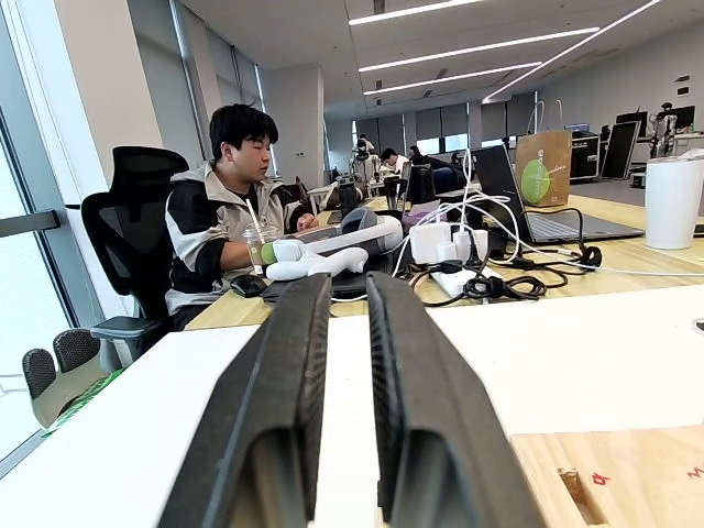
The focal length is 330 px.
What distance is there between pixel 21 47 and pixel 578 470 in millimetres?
1934

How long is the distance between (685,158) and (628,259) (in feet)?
0.661

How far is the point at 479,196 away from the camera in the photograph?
25.25 inches

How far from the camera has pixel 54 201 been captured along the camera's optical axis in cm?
137.7

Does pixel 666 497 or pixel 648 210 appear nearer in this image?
pixel 666 497

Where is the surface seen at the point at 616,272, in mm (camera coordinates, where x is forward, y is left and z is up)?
(585, -467, 0)

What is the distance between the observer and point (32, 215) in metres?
1.353

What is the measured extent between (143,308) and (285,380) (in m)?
1.276

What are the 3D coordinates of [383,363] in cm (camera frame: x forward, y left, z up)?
(6.4, -0.6, -1.7)

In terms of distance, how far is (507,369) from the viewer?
1.170ft

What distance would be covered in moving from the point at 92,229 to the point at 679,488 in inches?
51.10

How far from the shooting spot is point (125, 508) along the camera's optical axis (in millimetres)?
257

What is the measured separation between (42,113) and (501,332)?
5.741ft

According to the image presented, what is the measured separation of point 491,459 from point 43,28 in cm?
185.5

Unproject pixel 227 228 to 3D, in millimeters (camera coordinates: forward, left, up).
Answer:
(1003, 368, 133)

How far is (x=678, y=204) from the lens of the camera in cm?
62.6

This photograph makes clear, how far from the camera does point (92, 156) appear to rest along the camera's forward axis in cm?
132.4

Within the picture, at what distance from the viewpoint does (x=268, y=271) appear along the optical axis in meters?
0.698

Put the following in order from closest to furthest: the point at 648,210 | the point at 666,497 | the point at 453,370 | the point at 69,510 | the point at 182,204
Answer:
the point at 453,370, the point at 666,497, the point at 69,510, the point at 648,210, the point at 182,204

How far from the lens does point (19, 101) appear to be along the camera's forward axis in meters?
1.251

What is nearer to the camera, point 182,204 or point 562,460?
point 562,460

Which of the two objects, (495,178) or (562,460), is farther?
(495,178)

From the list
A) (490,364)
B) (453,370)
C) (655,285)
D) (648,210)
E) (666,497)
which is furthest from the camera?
(648,210)
